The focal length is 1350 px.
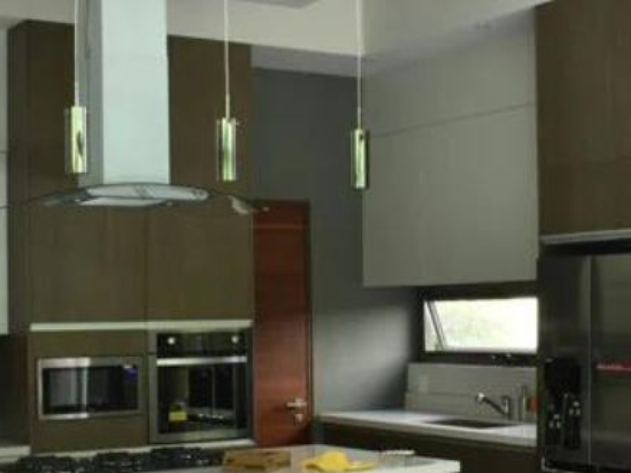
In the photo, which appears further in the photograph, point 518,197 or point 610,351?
point 518,197

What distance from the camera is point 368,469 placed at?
5.24 meters

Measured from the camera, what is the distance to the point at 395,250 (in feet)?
26.7

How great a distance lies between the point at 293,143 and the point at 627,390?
3.37m

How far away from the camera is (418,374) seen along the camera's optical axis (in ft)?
27.2

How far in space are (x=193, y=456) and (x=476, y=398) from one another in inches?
99.5

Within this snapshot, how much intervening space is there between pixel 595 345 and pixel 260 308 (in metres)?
2.92

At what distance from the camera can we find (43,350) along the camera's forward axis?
6728mm

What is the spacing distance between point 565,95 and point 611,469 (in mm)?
1736

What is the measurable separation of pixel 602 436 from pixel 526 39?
90.5 inches

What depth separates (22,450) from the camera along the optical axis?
6.76 metres

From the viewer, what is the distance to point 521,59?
278 inches

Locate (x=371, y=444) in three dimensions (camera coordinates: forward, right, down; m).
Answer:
(7.61, 0.32, 1.18)

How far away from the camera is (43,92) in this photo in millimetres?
6790

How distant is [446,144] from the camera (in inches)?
299

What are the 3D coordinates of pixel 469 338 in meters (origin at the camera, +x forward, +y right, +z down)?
(8.15, 0.94, 0.62)

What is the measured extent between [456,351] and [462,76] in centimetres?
178

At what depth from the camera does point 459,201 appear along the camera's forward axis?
7.49 metres

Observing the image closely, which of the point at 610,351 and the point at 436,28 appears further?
the point at 436,28

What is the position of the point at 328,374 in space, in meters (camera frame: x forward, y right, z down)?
(8.33, 0.08, 0.85)
